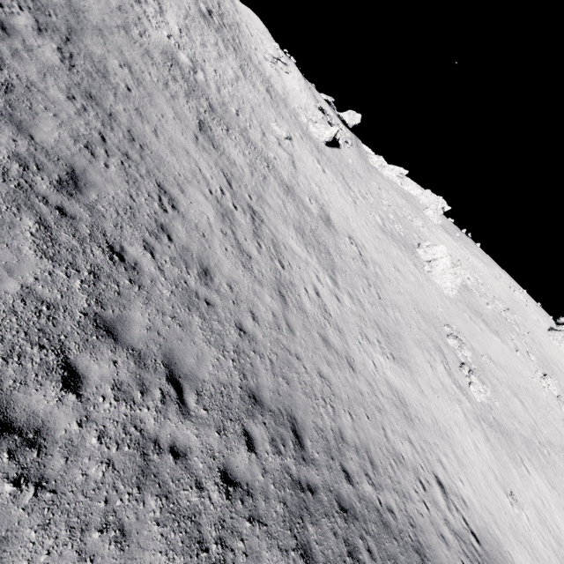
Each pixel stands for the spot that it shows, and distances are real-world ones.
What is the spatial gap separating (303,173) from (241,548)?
80.0 feet

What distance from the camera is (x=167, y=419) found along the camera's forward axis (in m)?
5.65

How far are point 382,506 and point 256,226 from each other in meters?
12.3

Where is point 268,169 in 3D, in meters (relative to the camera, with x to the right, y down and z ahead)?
(-0.97, -8.00, 20.08)

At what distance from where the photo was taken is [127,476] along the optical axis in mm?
4609

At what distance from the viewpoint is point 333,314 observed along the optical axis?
15.0 meters

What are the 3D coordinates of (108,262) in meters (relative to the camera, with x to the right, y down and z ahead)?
(-4.10, -0.47, 6.68)

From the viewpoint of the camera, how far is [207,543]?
4922mm

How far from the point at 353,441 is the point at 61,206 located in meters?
11.4

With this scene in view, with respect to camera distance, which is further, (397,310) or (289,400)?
(397,310)

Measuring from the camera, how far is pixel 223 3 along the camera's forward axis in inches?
1291

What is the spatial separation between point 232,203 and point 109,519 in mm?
12192

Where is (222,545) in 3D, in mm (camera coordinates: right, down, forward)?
(-1072, 4741, 5082)

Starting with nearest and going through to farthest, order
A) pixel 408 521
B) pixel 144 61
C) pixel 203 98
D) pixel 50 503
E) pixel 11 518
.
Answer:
pixel 11 518
pixel 50 503
pixel 408 521
pixel 144 61
pixel 203 98

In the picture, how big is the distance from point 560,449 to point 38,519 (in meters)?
36.5

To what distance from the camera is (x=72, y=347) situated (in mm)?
5082

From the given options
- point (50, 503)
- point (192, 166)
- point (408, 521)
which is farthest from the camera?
point (192, 166)

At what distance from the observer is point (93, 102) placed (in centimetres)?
988

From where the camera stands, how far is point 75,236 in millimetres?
6391

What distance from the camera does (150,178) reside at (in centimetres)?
993

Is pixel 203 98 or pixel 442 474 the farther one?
pixel 203 98

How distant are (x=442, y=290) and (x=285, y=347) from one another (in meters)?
26.1

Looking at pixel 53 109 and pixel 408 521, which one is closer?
pixel 53 109
